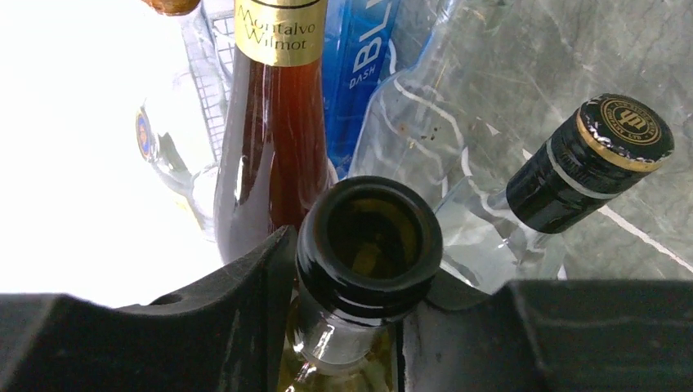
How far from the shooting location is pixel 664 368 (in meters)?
0.030

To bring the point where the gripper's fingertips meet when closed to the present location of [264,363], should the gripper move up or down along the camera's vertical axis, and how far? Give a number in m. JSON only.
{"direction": "down", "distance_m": 0.021}

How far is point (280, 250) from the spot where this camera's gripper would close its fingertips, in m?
0.039

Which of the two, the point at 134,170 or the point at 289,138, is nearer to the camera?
the point at 289,138

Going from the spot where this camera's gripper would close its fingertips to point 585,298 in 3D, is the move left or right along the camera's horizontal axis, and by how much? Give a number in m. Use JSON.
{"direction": "right", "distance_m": 0.028}

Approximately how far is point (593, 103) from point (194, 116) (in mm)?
211

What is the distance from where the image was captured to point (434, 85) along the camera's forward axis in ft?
0.807

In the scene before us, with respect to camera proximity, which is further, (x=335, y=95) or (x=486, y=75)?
(x=335, y=95)

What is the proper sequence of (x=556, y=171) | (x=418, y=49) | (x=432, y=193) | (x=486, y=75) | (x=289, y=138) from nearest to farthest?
(x=556, y=171)
(x=289, y=138)
(x=486, y=75)
(x=418, y=49)
(x=432, y=193)

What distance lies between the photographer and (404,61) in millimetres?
270

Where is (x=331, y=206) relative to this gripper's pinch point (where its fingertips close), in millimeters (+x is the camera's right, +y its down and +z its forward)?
(0, -16, -58)

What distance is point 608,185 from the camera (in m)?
0.109

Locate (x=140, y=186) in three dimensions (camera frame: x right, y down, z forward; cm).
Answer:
(-25.2, -0.9, 41.7)

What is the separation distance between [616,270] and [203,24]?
0.809 ft

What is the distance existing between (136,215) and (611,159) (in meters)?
0.486

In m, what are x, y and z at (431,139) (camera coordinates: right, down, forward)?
(0.060, -0.042, 0.270)

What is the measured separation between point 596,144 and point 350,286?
0.273 ft

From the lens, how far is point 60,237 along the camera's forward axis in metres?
0.412

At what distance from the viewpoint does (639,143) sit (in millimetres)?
100

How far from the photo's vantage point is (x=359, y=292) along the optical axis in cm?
7.9

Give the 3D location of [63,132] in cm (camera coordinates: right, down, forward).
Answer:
(-28.2, -6.0, 34.2)

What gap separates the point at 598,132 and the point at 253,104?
114 millimetres

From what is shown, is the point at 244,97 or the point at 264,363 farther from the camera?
the point at 244,97

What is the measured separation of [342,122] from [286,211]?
0.142 meters

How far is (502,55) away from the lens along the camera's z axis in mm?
194

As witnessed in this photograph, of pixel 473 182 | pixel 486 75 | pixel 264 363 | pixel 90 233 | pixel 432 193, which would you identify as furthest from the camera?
pixel 90 233

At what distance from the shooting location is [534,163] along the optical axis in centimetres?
12.9
